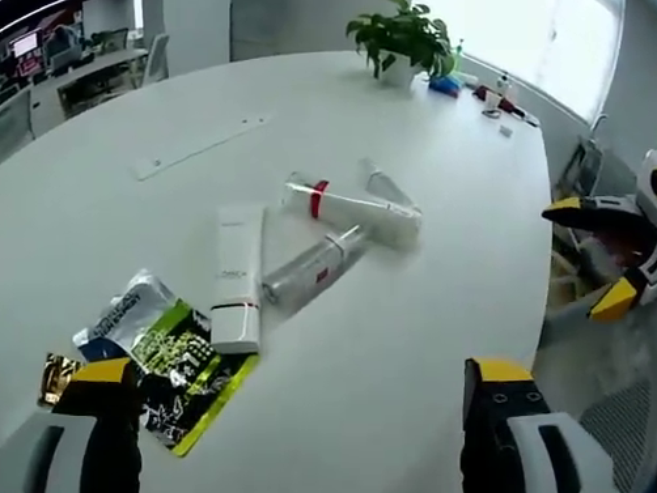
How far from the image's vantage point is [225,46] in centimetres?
226.1

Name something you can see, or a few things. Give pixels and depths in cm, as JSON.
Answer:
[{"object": "potted plant", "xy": [405, 45], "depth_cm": 68.8}, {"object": "round white table", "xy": [140, 94], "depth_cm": 62.0}, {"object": "red-labelled tube", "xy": [310, 268], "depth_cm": 25.6}, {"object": "red-banded tube", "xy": [352, 212], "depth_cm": 31.1}, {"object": "slim tube", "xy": [386, 190], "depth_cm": 35.9}]

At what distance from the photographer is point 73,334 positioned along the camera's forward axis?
0.18m

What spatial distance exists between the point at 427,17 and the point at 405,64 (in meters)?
0.22

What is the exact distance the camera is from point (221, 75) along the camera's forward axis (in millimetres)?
751

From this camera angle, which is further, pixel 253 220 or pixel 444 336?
pixel 253 220

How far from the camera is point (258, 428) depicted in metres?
0.18

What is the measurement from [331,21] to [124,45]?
254.8 cm

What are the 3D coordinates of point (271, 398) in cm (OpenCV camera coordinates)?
(-4.4, 12.5, 19.9)

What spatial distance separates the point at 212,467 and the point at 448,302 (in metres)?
0.28

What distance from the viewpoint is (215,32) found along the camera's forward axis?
2.04m

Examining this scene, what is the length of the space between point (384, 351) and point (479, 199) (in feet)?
1.11

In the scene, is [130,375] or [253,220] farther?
[253,220]

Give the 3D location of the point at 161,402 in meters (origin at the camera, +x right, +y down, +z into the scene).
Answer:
(-0.135, 0.132, 0.172)

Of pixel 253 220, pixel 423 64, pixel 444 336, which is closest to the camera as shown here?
pixel 444 336

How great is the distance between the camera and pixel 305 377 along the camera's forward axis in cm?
21.6

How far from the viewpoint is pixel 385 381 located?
221 mm

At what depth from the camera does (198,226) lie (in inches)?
12.00
